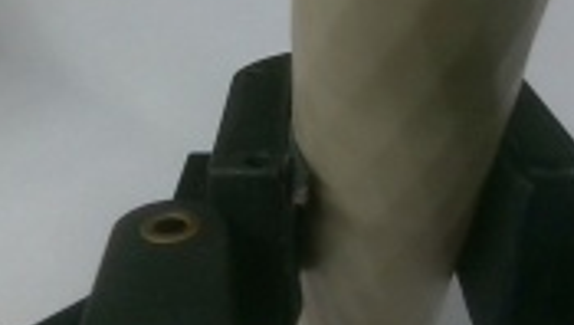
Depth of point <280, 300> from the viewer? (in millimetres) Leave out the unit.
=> 83
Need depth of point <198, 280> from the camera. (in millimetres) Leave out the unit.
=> 66
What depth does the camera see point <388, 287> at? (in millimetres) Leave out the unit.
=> 91
